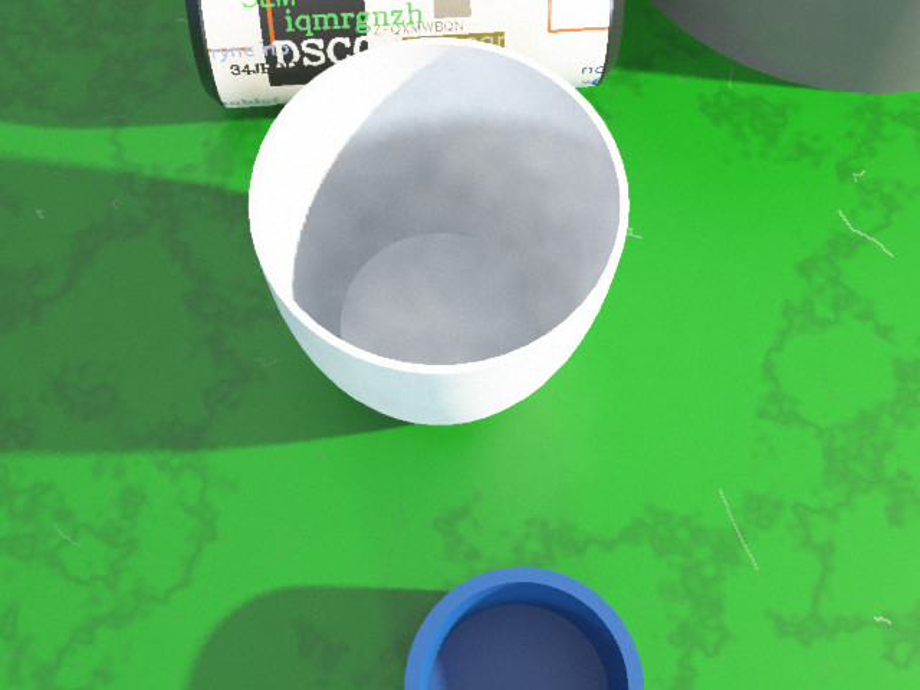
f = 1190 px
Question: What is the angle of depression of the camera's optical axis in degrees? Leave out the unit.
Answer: 68

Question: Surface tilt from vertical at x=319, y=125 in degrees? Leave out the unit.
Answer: 2

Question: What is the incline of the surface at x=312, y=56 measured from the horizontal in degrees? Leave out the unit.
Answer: 71

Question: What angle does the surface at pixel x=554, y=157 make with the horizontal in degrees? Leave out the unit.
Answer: 84

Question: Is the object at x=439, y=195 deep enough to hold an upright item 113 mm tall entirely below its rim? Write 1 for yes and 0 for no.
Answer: 0

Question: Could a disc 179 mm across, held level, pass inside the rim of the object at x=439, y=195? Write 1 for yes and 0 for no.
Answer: 0

